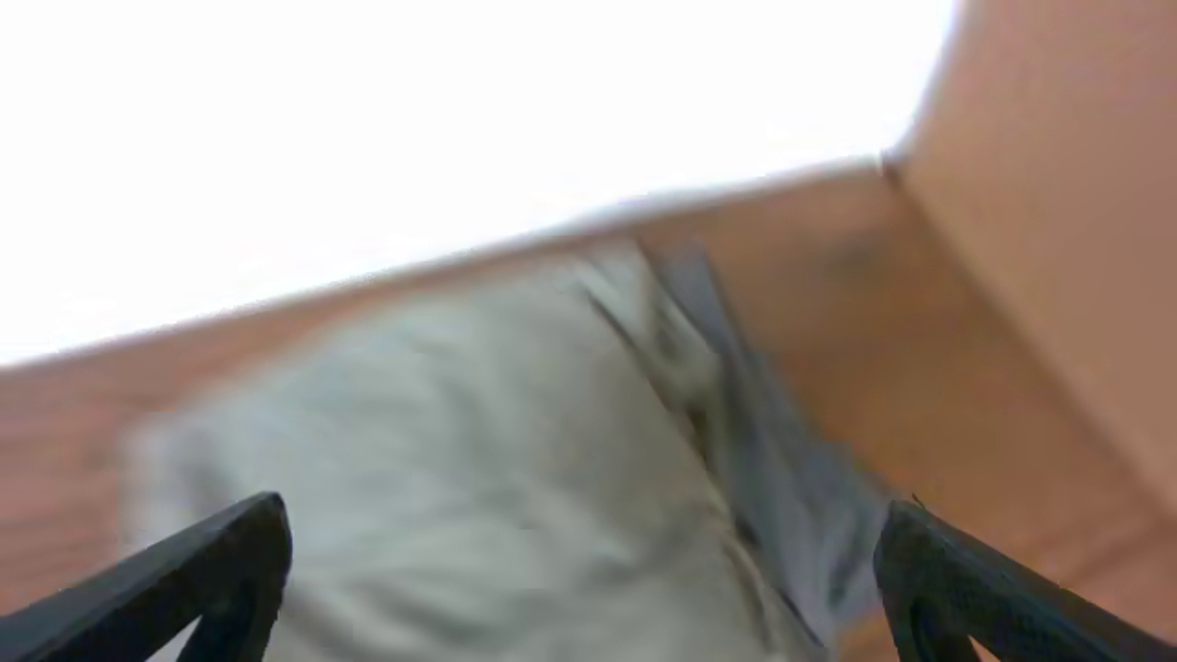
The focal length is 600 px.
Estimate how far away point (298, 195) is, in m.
0.354
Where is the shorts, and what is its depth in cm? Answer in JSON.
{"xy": [460, 458], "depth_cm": 35.1}
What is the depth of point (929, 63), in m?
0.392
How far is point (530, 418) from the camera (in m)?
0.360
